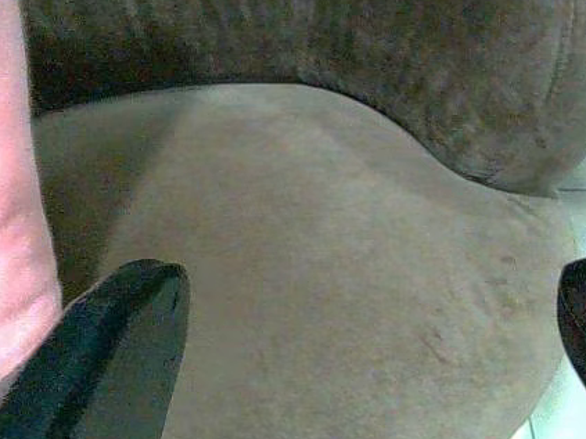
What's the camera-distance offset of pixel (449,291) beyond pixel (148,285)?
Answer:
41.6 cm farther.
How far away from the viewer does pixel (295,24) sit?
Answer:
62.7 cm from the camera.
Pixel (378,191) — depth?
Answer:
Maybe 57.0 cm.
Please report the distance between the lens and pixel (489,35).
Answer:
Close to 47.3 cm.
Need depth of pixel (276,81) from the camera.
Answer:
It's about 68.3 cm away.
